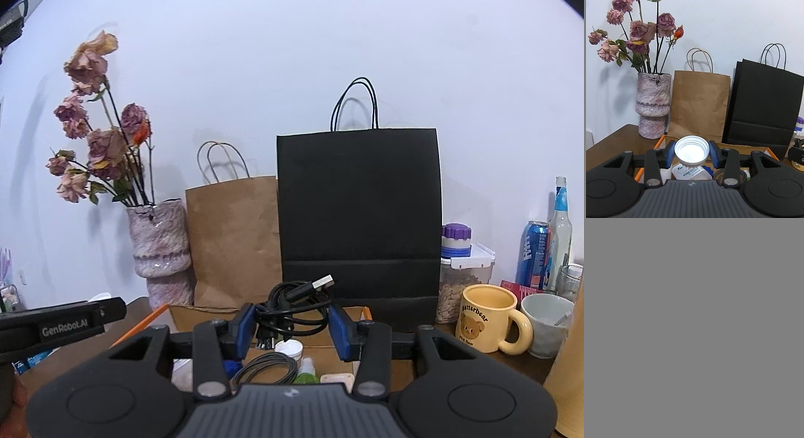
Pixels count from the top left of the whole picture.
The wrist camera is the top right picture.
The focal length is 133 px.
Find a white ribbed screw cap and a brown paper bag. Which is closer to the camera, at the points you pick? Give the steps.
White ribbed screw cap: at (691, 153), depth ~ 12.7 cm
Brown paper bag: at (699, 107), depth ~ 46.4 cm
Depths: 12.7 < 46.4
Closer: white ribbed screw cap
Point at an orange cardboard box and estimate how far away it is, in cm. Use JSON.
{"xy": [660, 142], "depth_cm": 33.2}
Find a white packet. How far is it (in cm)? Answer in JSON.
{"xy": [691, 172], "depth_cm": 26.6}
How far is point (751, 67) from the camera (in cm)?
37.2
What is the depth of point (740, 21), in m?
0.423
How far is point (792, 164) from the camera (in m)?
0.370
